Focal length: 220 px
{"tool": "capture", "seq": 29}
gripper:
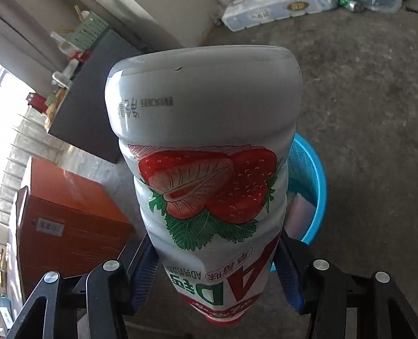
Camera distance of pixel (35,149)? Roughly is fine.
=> 67 inches.
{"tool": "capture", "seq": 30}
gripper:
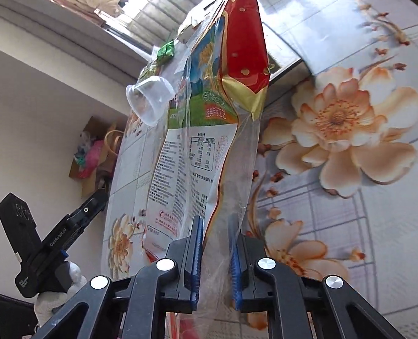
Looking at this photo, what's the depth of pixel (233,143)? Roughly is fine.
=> Close to 4 inches.
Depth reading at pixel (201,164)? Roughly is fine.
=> Close to 5 inches.
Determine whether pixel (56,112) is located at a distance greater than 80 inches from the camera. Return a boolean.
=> False
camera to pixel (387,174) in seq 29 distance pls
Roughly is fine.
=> I'd say 15 inches.
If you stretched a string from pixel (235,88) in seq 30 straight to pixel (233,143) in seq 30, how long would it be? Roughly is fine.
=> 1 inch
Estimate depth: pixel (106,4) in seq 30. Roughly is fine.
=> Maybe 47 inches.
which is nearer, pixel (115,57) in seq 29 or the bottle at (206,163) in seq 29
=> The closer one is the bottle at (206,163) in seq 29.
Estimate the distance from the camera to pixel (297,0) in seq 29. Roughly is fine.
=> 24 inches.
